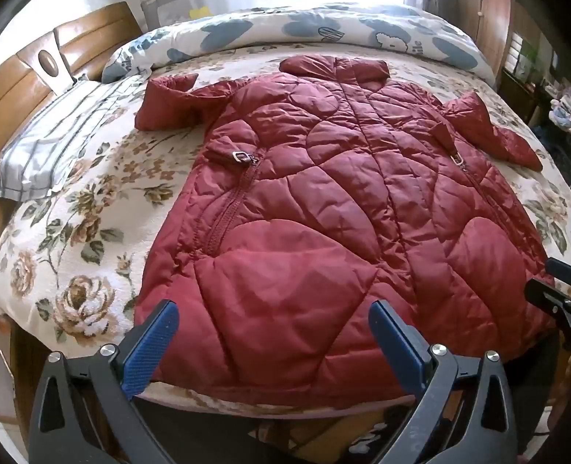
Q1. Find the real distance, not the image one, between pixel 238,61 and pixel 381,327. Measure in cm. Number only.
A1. 78.3

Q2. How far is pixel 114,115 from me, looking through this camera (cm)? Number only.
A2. 42.7

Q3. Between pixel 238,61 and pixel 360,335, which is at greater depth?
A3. pixel 238,61

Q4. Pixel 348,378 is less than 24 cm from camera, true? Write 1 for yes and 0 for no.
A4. 1

